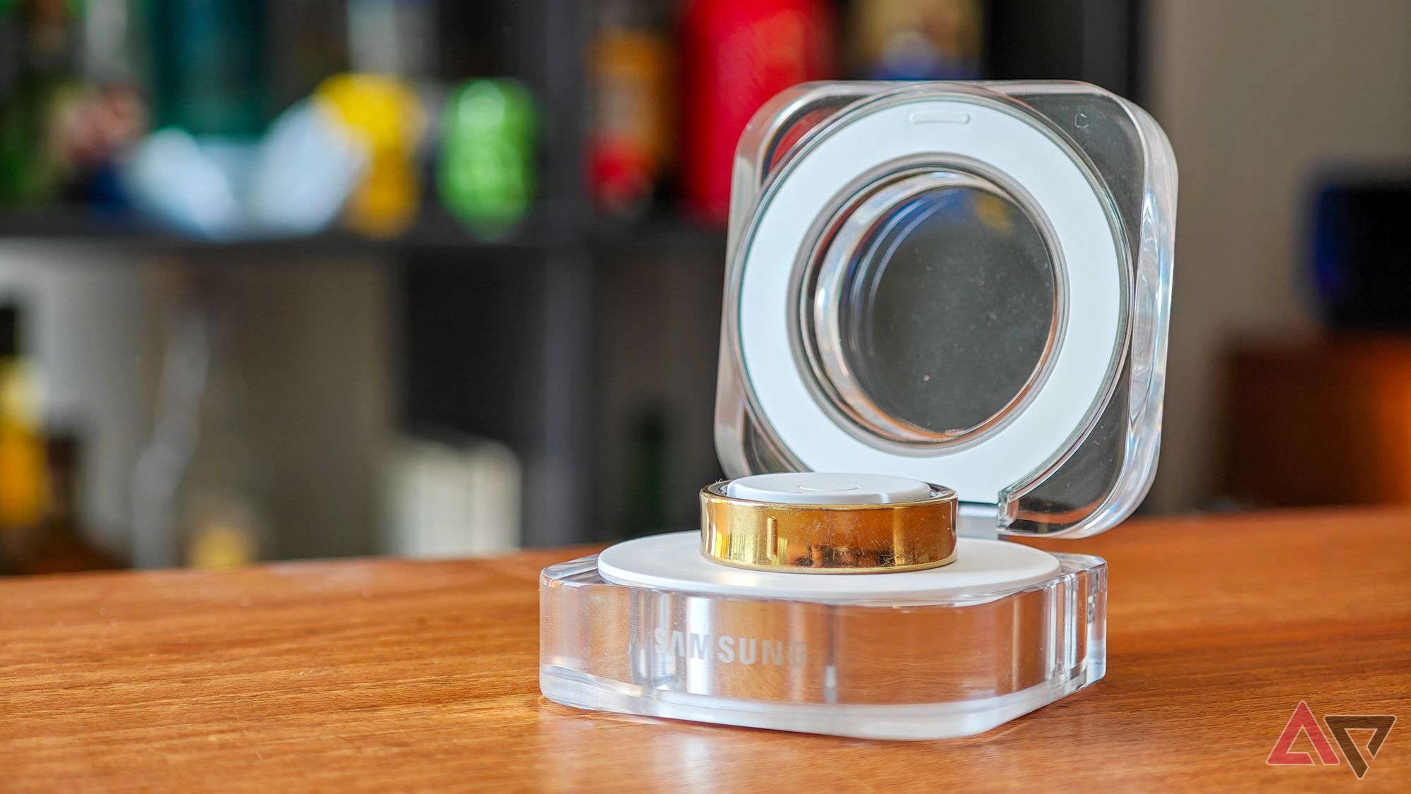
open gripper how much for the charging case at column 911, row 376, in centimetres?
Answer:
4.4 cm
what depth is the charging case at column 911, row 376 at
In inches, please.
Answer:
9.0 in
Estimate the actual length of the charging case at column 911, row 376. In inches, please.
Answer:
2.8 in
